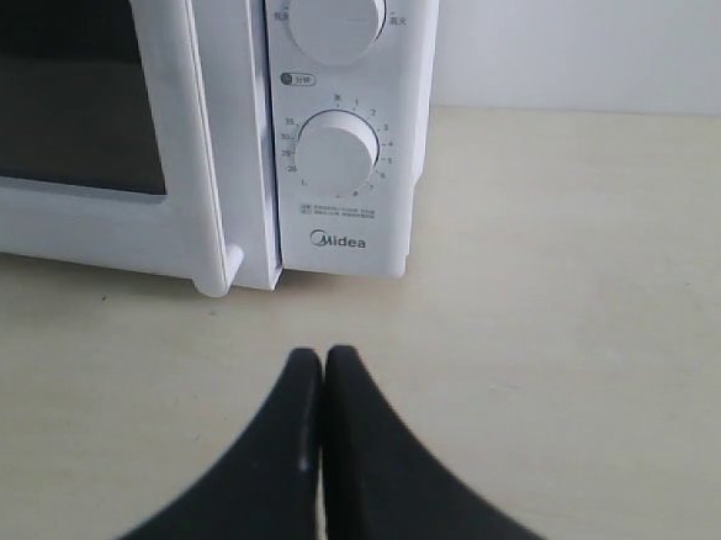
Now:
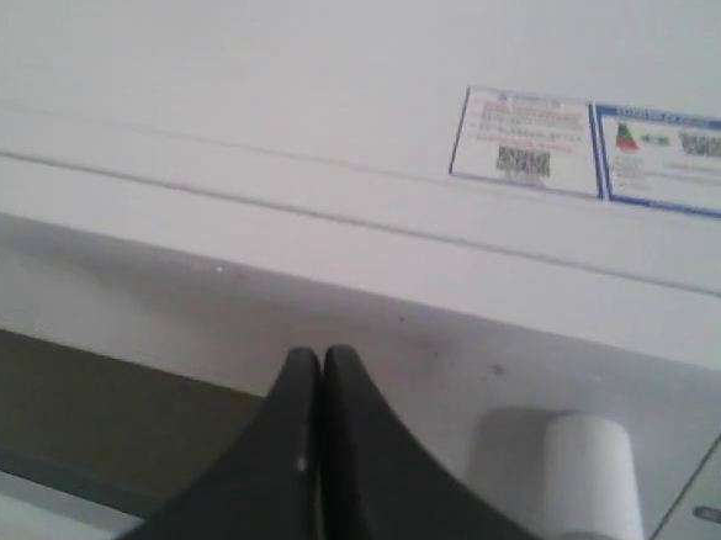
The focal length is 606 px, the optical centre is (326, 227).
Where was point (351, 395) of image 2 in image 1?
on the gripper
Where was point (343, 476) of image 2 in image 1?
on the gripper
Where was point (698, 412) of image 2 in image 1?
out of view
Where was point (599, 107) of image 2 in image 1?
out of view
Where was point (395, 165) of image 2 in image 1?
out of view
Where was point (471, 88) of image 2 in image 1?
out of view
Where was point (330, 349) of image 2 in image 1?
on the gripper
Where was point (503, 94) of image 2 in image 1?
out of view
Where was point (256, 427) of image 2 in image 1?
on the gripper
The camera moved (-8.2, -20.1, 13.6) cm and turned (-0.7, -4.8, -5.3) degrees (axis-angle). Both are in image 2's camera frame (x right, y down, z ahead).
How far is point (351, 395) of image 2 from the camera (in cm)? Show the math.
Same point in image 1: it moves with the camera, so can't triangulate
Estimated depth ≈ 9.4 cm
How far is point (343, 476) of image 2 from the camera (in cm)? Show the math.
Same point in image 1: it moves with the camera, so can't triangulate
Estimated depth ≈ 7.7 cm
